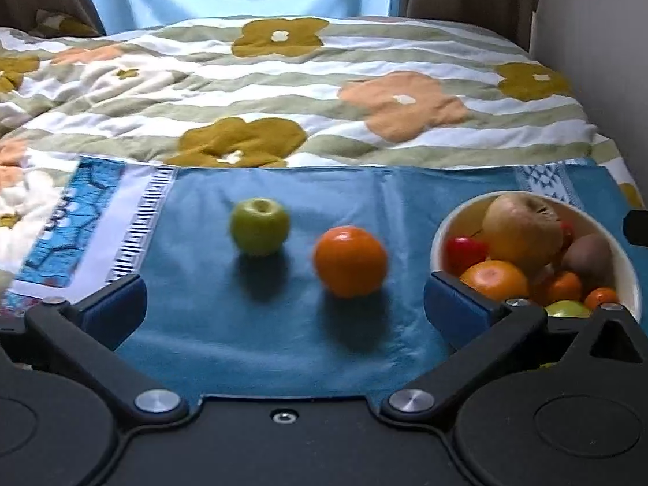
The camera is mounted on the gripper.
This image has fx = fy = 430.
Query: If the robot clears objects from right to left in the image, which does it pick first, the small red fruit at (460, 252) or the green apple at (258, 228)?
Result: the small red fruit
Query: If the image were flipped vertically, which would be further left, the large brownish apple at (521, 231) or the green apple at (258, 228)?
Result: the green apple
